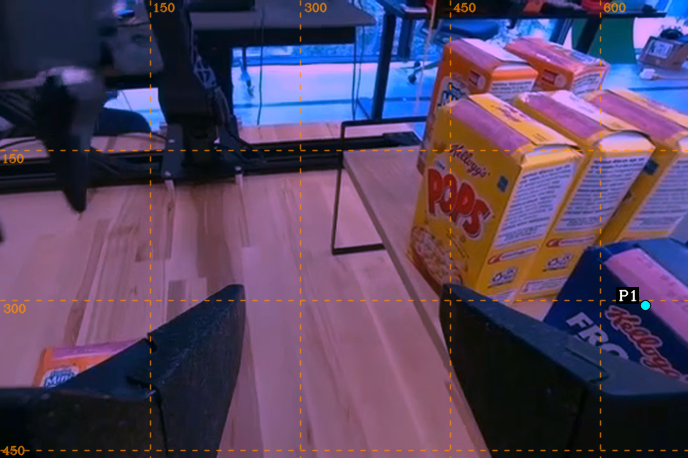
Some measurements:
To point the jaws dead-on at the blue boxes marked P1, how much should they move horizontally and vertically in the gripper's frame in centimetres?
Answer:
Right 9.5 cm, then down 1.2 cm
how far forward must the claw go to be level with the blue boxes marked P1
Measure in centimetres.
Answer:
Roughly 1.7 cm
